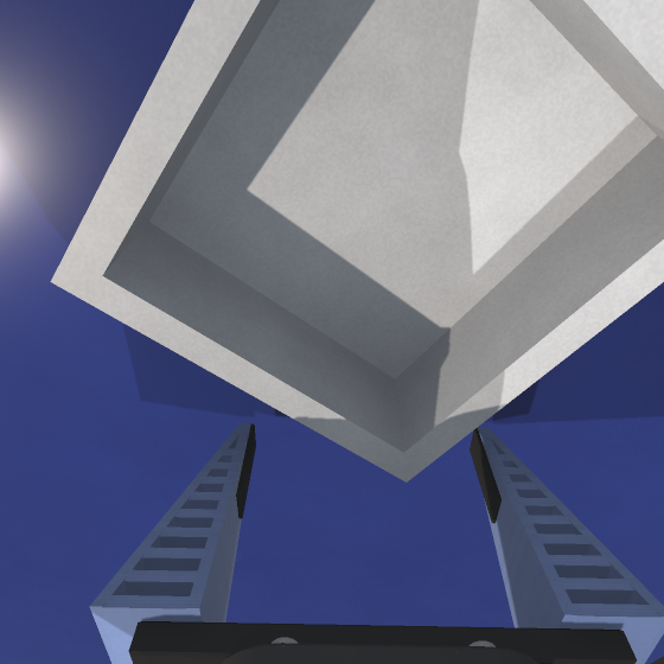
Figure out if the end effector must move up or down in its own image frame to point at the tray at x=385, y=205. Up.
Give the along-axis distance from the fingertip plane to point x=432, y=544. About 11 millimeters.
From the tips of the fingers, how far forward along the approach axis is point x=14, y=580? About 16 millimeters.
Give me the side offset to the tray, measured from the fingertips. 3 millimeters to the right.
